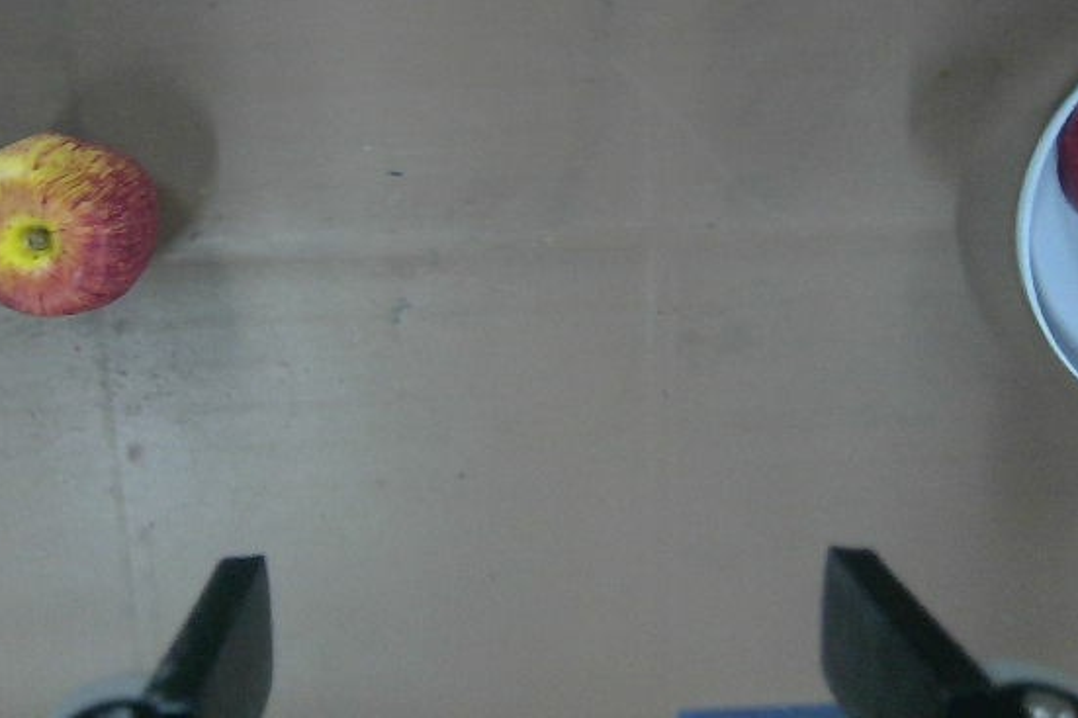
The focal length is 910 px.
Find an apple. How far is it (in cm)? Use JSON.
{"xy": [59, 229], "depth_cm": 33.3}
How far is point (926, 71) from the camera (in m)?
0.391
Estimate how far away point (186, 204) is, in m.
0.396
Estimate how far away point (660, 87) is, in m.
0.390
